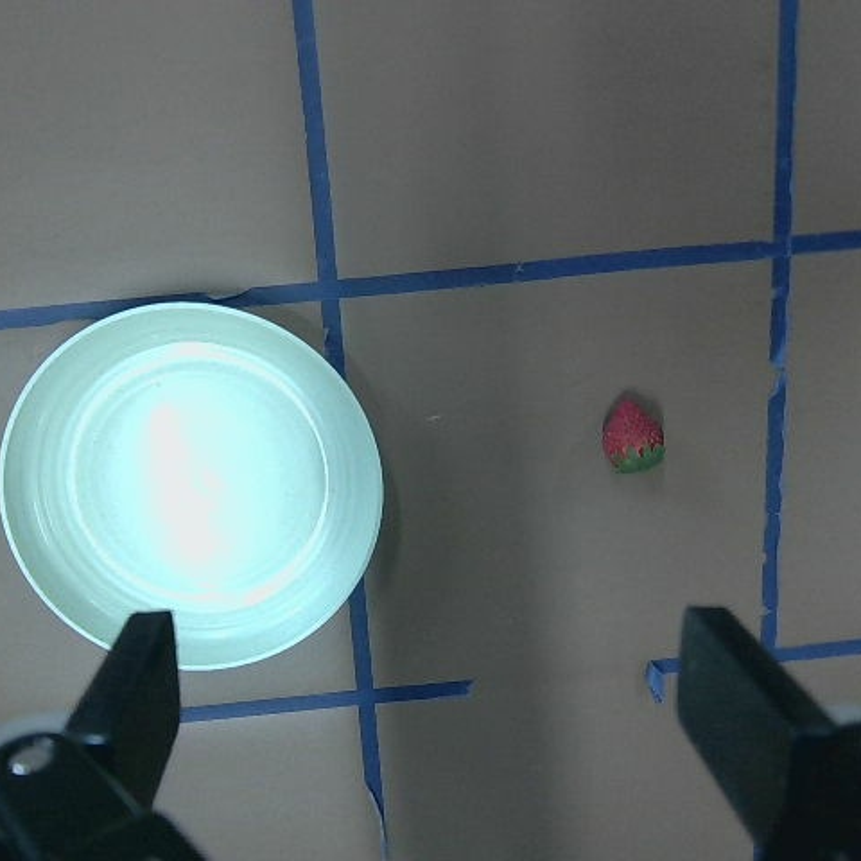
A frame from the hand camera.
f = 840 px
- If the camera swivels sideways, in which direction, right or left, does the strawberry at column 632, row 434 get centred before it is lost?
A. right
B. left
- A
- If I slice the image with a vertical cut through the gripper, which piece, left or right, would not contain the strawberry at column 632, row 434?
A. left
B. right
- A
